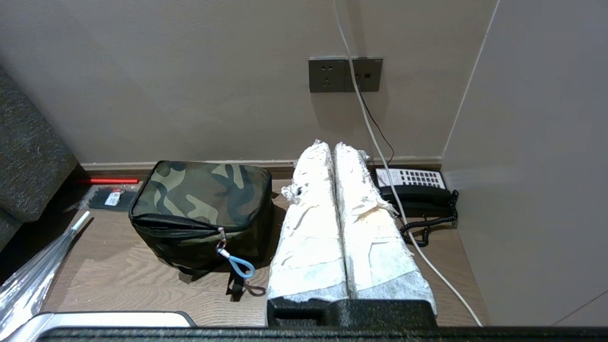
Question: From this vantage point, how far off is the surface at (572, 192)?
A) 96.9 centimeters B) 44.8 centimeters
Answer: B)

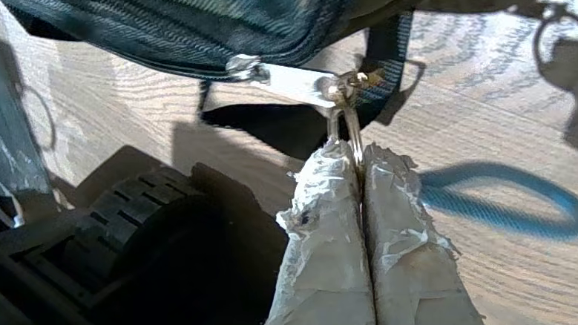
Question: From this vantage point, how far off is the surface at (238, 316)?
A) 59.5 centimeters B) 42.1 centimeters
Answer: B)

